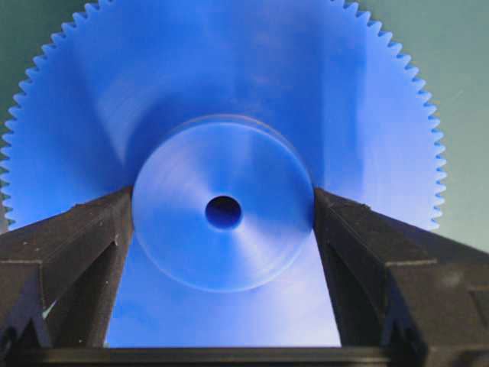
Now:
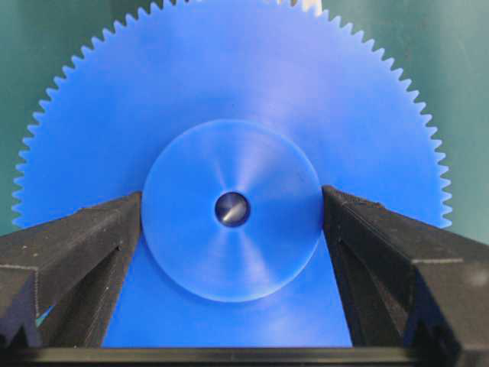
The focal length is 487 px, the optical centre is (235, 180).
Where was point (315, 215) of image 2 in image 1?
moved
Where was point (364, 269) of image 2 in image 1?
on the gripper
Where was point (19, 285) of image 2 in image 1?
on the gripper
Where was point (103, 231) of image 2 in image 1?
on the gripper
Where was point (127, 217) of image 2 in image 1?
moved
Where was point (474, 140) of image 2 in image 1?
out of view
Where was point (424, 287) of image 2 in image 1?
on the gripper
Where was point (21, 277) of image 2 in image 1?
on the gripper
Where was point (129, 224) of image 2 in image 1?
moved
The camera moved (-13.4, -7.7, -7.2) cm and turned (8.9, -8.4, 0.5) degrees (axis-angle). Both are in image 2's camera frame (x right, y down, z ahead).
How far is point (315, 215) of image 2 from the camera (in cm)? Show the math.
In image 1: it moved, so can't triangulate
Estimated depth ≈ 18.6 cm
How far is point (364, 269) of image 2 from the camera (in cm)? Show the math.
In image 1: it moves with the camera, so can't triangulate
Estimated depth ≈ 13.8 cm
